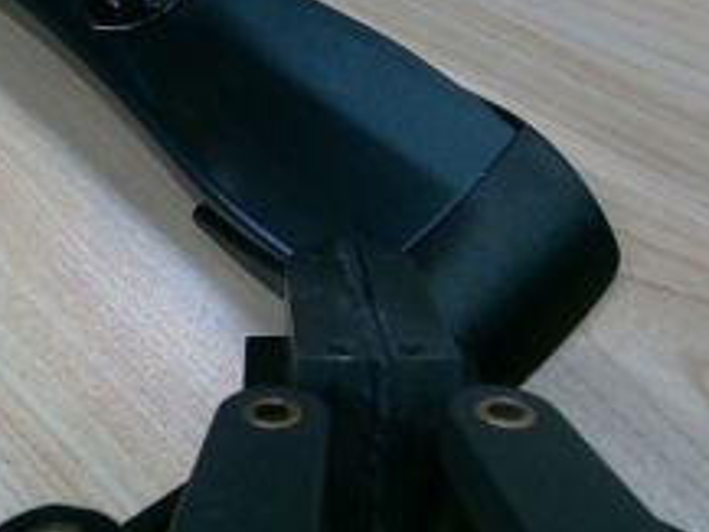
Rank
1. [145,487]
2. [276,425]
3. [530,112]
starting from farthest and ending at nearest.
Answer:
[530,112] → [145,487] → [276,425]

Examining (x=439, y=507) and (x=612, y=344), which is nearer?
(x=439, y=507)

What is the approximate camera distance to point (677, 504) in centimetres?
10.9

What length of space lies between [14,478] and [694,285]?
11.8cm

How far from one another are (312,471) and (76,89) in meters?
0.124

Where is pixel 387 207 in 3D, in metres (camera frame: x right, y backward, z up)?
(0.005, -0.118, 0.010)

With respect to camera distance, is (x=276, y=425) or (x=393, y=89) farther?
(x=393, y=89)

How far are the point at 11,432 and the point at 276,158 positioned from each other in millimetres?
66

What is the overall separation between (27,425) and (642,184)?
0.385 feet

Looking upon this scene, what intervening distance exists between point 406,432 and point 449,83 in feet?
0.243

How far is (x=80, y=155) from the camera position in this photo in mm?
145

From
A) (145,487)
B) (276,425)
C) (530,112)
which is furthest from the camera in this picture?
(530,112)

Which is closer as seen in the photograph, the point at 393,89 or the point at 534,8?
the point at 393,89

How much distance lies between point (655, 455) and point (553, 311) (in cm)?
2.6

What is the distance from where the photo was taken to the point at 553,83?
0.146 meters

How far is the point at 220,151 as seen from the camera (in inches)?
4.99

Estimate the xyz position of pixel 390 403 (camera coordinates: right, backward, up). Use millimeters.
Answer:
(3, -75, -14)

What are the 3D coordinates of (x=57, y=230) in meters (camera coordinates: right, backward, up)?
(-0.059, -0.136, 0.007)

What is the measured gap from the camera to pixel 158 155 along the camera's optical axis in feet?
0.450

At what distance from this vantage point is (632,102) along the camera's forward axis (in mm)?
143

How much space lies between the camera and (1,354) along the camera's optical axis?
125mm

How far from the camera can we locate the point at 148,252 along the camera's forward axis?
0.133 metres

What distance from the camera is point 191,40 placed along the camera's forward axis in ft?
0.455
